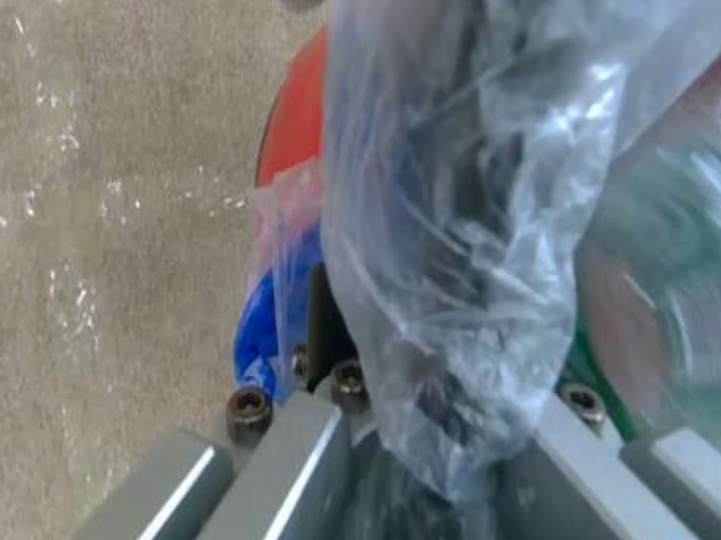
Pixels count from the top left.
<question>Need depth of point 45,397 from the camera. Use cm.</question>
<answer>36.6 cm</answer>
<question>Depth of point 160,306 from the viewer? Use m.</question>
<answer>0.402 m</answer>
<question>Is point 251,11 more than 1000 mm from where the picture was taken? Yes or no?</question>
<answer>No</answer>
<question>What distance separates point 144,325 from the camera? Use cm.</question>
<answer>39.7 cm</answer>
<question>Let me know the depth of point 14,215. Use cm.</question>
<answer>35.2 cm</answer>
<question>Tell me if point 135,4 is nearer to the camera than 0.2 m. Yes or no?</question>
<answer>No</answer>
